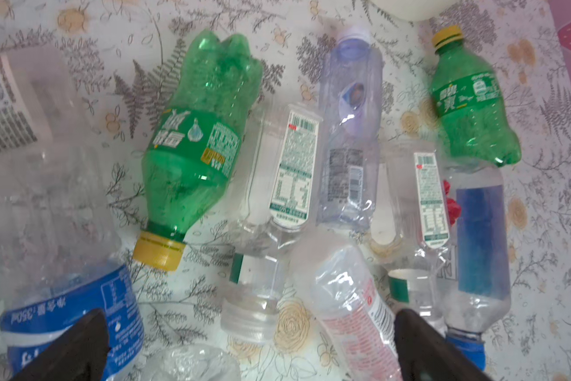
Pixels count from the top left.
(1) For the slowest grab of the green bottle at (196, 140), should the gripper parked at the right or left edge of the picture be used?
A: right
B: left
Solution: A
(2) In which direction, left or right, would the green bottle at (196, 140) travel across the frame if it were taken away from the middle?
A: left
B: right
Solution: A
